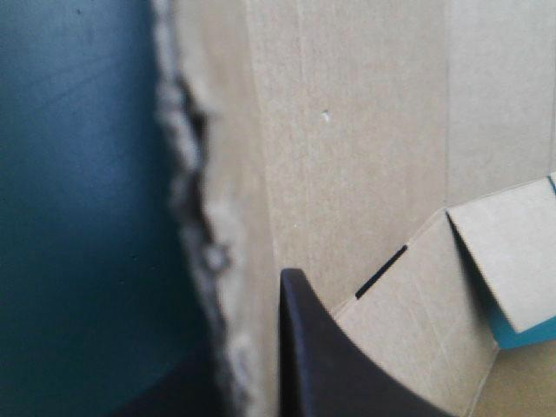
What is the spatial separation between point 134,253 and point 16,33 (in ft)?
0.423

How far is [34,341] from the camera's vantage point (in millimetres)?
214

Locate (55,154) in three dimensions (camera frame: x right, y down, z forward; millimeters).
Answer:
(-115, -17, 227)

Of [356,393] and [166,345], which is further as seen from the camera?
[166,345]

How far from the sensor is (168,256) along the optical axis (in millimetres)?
238

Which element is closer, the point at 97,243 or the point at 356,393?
the point at 356,393

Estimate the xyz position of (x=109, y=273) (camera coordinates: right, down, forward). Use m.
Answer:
(-0.087, 0.046, 0.229)

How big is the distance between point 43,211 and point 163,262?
0.218ft

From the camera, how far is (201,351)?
7.6cm

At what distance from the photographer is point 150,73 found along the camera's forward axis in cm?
24.3

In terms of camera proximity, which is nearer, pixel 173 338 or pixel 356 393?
pixel 356 393

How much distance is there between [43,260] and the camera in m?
0.220

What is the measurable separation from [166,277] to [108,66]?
0.120m

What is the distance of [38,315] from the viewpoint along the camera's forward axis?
0.216m

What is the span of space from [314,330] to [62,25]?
22.2 cm

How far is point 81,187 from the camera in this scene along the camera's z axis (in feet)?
0.752

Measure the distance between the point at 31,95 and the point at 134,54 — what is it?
0.187 feet

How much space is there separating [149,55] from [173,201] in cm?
8.3

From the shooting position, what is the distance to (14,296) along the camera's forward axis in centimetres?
21.4

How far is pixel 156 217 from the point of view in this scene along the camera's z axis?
23.8 centimetres

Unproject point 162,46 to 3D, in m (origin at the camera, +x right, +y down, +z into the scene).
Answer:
(-0.063, -0.080, 0.244)
